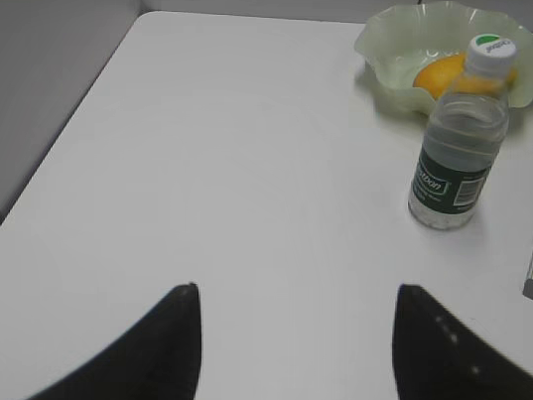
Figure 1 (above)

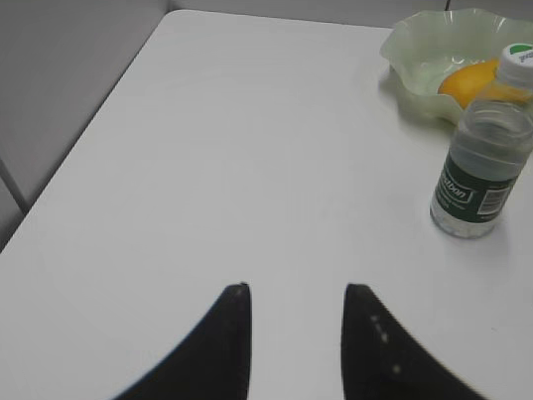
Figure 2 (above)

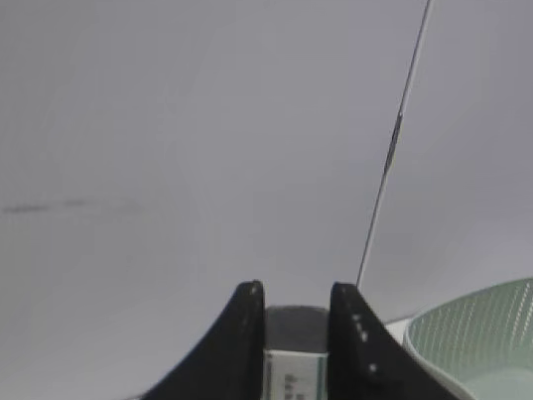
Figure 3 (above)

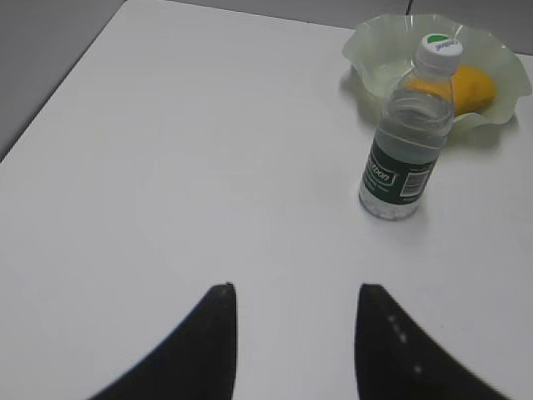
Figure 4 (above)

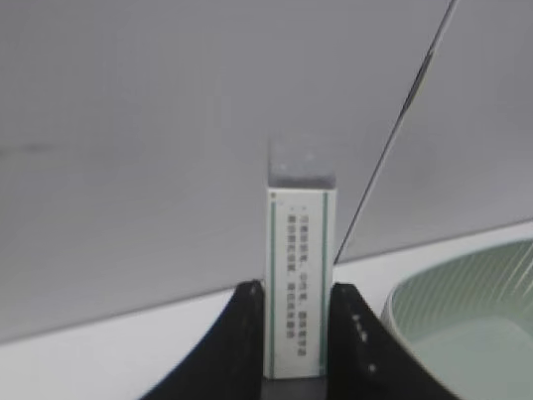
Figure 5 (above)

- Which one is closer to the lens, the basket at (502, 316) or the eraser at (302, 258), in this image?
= eraser
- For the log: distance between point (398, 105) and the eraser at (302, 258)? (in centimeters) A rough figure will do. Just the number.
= 27
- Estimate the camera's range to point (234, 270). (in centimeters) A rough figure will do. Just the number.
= 41
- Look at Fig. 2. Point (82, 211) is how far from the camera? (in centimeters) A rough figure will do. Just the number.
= 47
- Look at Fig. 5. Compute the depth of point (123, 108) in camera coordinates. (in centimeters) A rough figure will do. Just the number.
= 27
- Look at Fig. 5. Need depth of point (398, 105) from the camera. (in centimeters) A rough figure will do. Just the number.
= 35
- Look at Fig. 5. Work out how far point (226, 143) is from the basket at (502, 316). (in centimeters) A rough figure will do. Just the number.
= 33
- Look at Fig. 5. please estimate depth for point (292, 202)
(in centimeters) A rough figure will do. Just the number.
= 10
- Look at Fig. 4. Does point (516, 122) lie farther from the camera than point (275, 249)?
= yes
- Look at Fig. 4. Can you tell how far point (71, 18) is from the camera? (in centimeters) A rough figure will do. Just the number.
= 56
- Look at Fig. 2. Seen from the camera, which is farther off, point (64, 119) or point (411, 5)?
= point (411, 5)
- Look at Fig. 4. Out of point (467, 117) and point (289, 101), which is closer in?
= point (467, 117)
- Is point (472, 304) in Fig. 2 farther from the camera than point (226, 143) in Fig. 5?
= yes
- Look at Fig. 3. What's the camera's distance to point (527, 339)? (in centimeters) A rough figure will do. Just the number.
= 46
